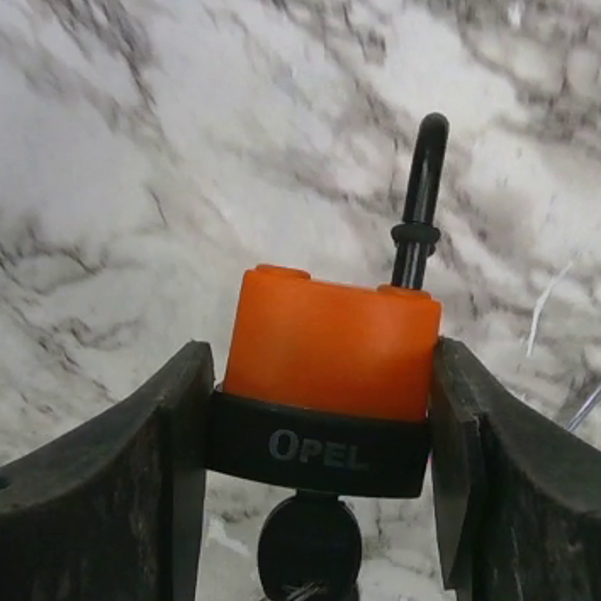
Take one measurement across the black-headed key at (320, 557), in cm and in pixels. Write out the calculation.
Actual span ≈ 2.2 cm
Opposite edges: (257, 552), (360, 561)
Span in pixels = √((360 - 257)² + (561 - 552)²) = 103 px
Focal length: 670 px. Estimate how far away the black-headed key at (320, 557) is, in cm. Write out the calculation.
Distance = focal length · actual span / span in pixels = 670 · 2.2 / 103 = 14.3 cm
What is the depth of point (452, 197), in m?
0.250
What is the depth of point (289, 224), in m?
0.244
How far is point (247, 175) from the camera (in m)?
0.246
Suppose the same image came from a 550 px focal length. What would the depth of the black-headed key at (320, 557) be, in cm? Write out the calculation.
Distance = focal length · actual span / span in pixels = 550 · 2.2 / 103 = 11.7 cm
